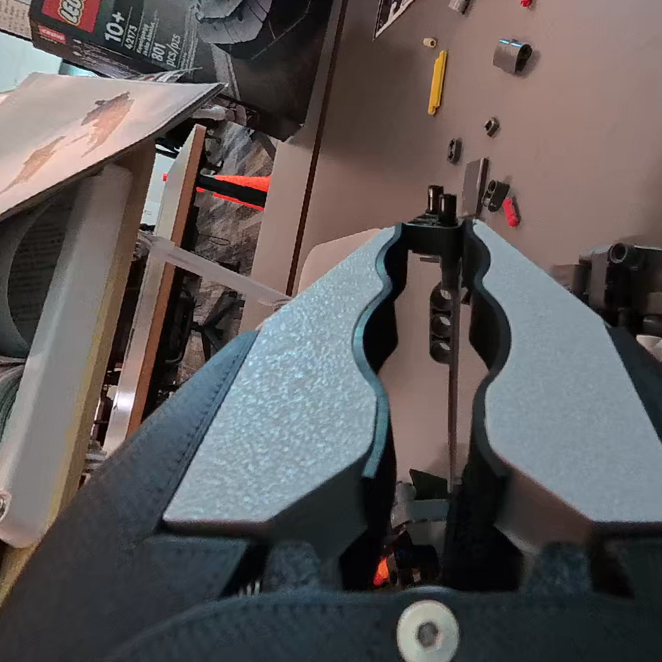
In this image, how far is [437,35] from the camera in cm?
33.5

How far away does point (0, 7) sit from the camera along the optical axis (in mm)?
3664

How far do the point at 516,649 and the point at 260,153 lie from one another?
13.985 feet

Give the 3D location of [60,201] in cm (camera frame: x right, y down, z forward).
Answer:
(-15.0, -7.8, 32.7)

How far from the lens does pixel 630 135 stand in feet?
0.581

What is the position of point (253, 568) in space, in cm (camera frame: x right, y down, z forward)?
(-0.8, 2.8, 6.7)

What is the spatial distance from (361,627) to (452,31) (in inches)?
14.11

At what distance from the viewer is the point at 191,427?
8.3 centimetres

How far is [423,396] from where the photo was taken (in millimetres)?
286

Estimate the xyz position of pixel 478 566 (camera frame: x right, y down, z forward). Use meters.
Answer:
(0.060, 0.090, 0.202)

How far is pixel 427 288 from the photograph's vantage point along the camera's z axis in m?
0.299

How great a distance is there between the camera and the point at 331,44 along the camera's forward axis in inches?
21.93

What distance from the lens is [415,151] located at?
0.337 metres

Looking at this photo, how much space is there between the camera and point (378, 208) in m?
0.376
